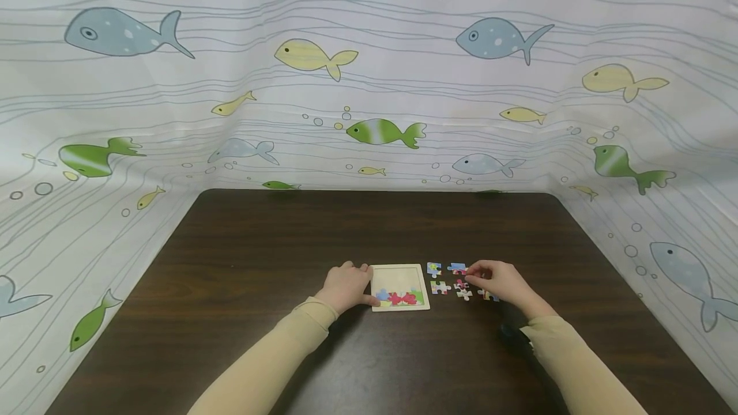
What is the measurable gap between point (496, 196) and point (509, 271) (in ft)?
1.261

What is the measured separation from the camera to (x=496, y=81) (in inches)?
20.02

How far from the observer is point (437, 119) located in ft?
1.875

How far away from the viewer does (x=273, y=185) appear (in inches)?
28.91

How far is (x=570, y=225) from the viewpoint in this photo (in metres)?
0.693

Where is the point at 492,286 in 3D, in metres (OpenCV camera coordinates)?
(0.211, 0.157, 0.477)

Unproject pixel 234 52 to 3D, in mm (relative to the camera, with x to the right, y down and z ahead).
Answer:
(-229, -283, 439)

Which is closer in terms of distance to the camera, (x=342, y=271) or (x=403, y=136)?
(x=342, y=271)

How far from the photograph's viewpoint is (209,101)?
49.4cm

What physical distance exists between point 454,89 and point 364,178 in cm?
31.0

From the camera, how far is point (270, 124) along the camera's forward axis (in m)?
0.580

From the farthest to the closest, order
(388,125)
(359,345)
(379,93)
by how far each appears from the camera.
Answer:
(388,125) → (379,93) → (359,345)

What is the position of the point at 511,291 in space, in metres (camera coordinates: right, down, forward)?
(0.232, 0.158, 0.449)

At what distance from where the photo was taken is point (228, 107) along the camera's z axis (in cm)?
51.4

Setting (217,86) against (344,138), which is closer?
(217,86)

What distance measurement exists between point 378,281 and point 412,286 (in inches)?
2.78

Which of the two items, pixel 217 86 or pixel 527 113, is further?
pixel 527 113

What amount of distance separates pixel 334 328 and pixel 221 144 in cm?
49.9

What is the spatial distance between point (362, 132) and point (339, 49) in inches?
7.01

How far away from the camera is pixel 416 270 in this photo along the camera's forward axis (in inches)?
22.43

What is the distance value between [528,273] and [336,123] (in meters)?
0.557

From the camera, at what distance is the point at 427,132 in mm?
593

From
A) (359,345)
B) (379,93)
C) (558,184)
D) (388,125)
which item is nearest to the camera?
(359,345)
